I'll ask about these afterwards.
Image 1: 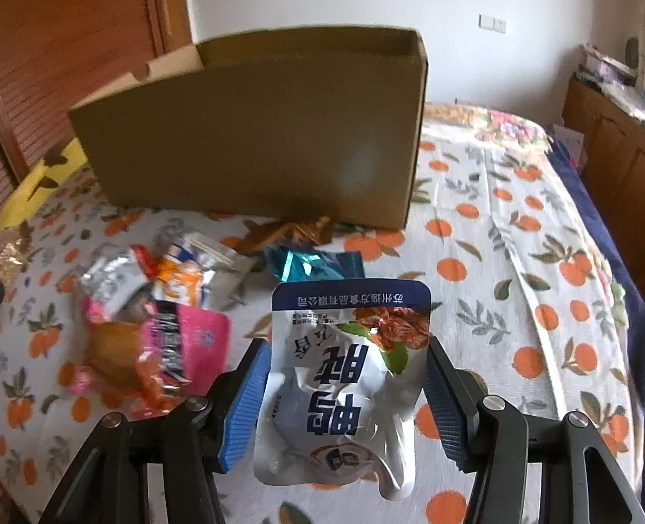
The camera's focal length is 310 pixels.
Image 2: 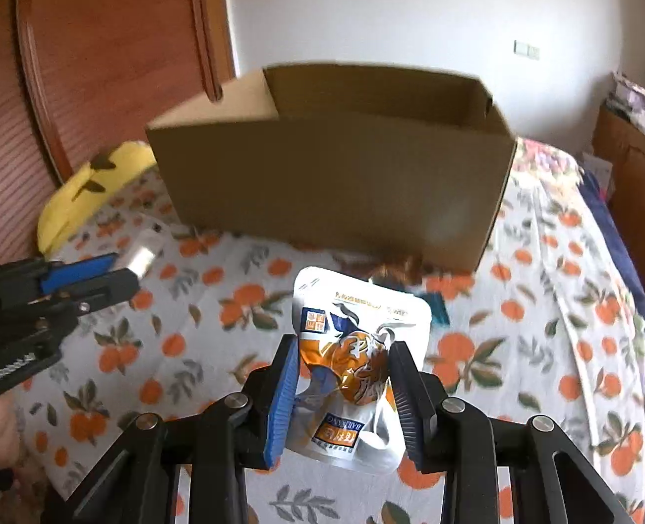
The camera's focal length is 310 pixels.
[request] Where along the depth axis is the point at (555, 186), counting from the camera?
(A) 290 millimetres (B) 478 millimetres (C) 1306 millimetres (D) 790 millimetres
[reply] D
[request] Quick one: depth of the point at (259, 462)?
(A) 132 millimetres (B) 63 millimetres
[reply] B
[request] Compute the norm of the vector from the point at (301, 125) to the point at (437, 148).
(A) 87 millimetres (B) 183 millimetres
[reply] A
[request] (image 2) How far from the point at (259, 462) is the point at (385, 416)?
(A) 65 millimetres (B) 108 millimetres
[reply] A
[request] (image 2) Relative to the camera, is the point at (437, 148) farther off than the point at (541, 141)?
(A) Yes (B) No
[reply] B
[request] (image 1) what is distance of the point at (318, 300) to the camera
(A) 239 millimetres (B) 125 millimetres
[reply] B
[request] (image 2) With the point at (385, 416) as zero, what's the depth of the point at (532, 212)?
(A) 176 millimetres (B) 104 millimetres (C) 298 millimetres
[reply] A
